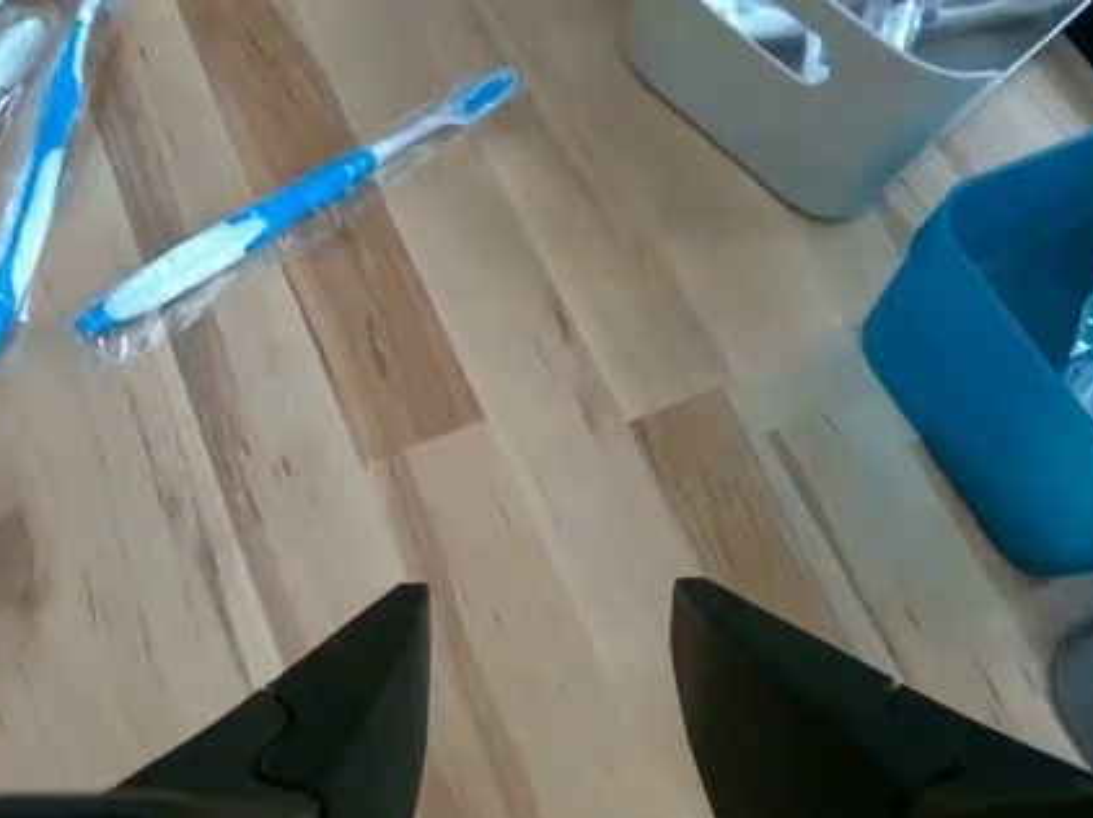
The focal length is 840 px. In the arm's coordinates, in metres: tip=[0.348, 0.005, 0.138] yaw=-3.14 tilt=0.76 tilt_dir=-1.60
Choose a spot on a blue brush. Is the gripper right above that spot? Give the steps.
Blue brush: pixel (296, 200)
Going straight down, the gripper lands at: (506, 722)
Error right in the picture ~ -0.075 m
Error up in the picture ~ 0.174 m
Picture right, in the arm's axes = (cos(yaw), sin(yaw)) = (cos(-3.14), sin(-3.14)) = (-1.000, -0.002)
Picture up, in the arm's axes = (-sin(yaw), cos(yaw)) = (0.002, -1.000)
Move = error right * picture right + error up * picture up = -0.075 * (-1.000, -0.002) + 0.174 * (0.002, -1.000) = (0.075, -0.174) m
Goal = tip + move = (0.348, 0.005) + (0.075, -0.174) = (0.423, -0.169) m
Distance to move = sqrt(0.075**2 + (-0.174)**2) = 0.189 m
Lined up (within 0.02 m)? 0.189 >= 0.02, so no
